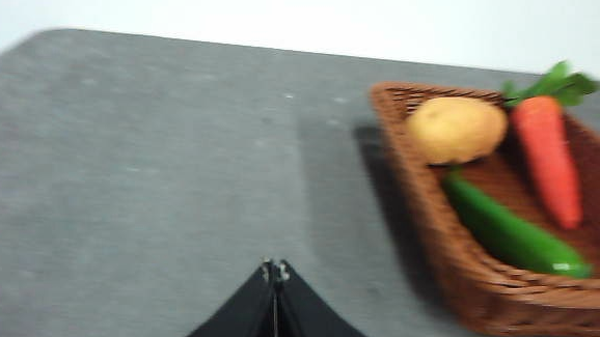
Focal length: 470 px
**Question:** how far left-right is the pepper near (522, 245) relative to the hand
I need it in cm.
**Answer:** 15.7 cm right

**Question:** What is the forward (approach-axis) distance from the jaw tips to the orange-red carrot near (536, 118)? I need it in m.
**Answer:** 0.295 m

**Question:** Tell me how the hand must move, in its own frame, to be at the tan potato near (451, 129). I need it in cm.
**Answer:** 14.9 cm right, 2.7 cm down, 27.7 cm forward

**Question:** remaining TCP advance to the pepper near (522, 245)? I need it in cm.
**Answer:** 15.3 cm

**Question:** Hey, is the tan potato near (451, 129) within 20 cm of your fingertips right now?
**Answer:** no

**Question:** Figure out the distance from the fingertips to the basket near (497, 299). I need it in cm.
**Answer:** 15.9 cm

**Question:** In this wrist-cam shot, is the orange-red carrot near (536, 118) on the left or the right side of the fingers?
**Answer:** right

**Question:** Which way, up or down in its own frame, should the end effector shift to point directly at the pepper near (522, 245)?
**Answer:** down

